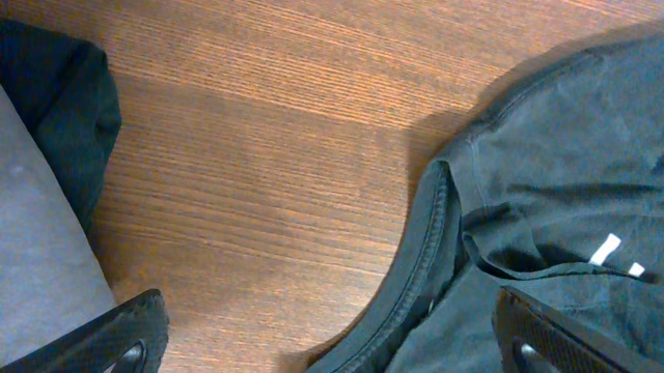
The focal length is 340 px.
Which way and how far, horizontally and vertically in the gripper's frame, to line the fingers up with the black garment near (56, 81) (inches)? 5.5 in left, then 1.8 in up
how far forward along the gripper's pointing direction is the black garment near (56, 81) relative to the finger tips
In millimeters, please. 105 mm
